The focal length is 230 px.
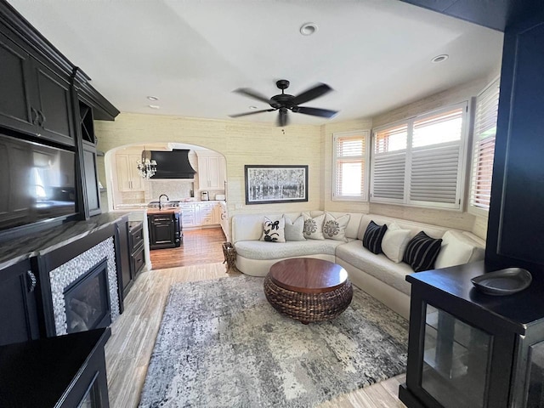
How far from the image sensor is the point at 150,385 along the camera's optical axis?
1703mm

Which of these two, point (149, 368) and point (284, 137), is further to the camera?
point (284, 137)

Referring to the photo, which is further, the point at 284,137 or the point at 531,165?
the point at 284,137

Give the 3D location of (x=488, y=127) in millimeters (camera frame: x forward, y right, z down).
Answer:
(2277, 2185, -768)

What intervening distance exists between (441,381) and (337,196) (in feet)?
11.1

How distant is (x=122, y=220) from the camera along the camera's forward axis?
2902 mm

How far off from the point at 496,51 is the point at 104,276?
170 inches

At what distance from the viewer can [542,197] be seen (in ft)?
4.58

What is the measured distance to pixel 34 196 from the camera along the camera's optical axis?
181 cm

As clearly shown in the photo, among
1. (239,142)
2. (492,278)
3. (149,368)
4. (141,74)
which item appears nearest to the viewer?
(492,278)

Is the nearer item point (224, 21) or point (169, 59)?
point (224, 21)

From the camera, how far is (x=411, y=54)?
2.03 meters

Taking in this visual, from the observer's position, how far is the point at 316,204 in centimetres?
490

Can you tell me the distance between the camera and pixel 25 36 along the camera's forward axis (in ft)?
5.33

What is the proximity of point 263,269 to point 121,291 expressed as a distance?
1.92 m

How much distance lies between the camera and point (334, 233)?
402 cm

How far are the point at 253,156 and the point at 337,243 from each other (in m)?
2.23

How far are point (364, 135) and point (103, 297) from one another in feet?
14.9

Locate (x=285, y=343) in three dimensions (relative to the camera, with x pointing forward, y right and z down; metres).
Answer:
(2.14, 0.12, 1.33)

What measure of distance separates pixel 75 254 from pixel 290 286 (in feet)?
6.26

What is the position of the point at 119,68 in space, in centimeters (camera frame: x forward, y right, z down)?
(221, -149, -133)

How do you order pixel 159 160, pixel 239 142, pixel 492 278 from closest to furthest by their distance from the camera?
pixel 492 278 < pixel 239 142 < pixel 159 160

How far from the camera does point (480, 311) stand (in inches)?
44.6
